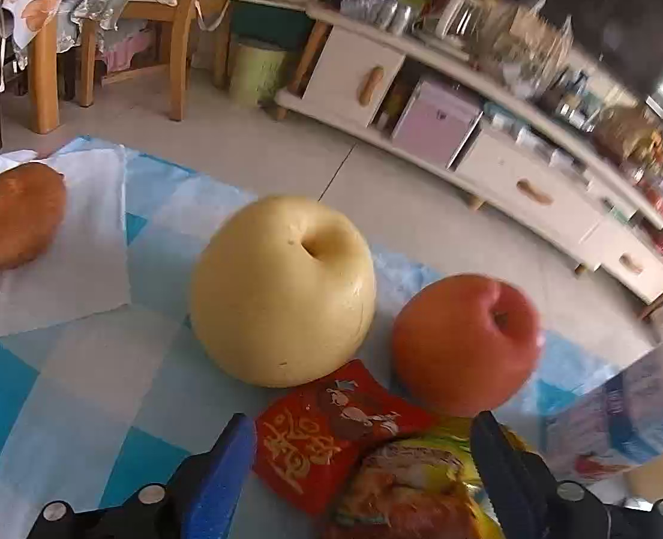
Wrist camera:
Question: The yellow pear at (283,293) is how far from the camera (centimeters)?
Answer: 11.9 centimeters

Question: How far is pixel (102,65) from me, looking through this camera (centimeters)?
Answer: 109.2 centimeters

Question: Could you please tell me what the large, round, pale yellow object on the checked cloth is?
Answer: A yellow pear

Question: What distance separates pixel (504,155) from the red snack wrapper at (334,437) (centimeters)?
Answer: 114.2 centimeters

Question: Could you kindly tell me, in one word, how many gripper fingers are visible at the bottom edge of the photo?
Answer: Two

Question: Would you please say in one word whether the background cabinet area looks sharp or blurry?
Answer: Blurry

